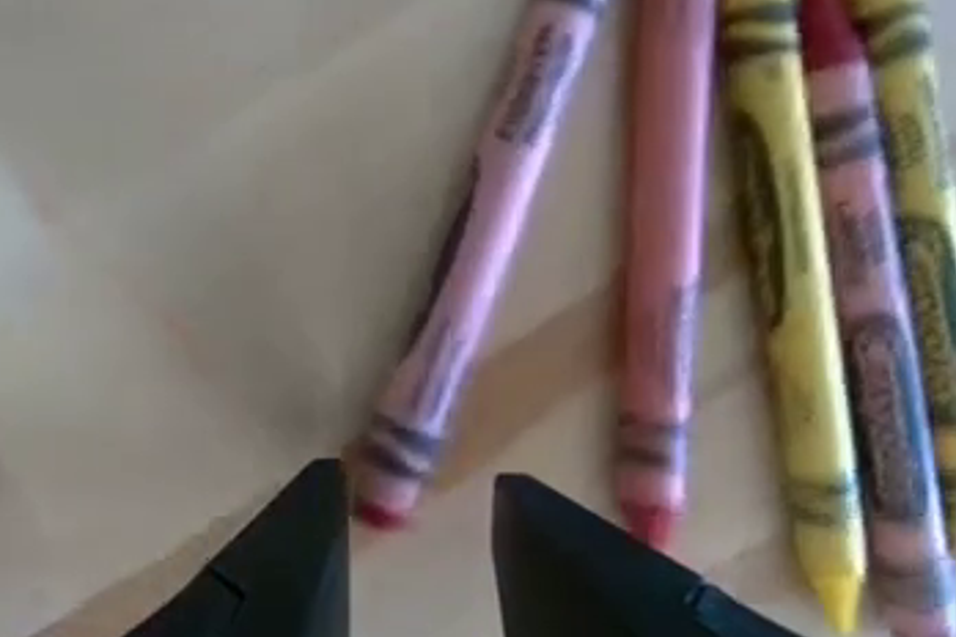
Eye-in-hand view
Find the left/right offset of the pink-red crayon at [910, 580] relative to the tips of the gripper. Right: 2.5 in
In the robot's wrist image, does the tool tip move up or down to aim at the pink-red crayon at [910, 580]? Down
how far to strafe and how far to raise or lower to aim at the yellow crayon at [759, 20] Right: 1.5 in and up: 2.2 in
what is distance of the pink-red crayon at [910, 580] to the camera Roughly 4.7 in
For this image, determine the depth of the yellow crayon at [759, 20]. Roughly 4.3 in
